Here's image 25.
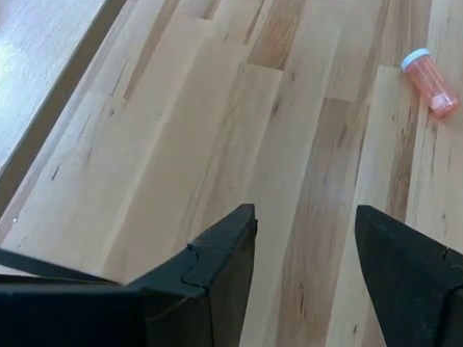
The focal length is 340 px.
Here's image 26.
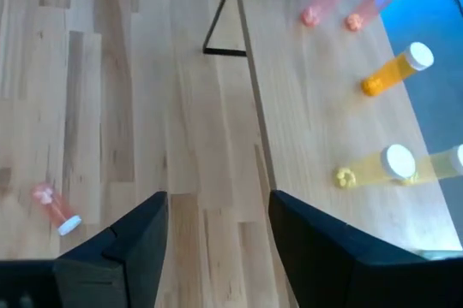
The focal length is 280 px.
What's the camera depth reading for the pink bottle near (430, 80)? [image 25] 30 cm
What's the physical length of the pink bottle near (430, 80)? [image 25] 7 cm
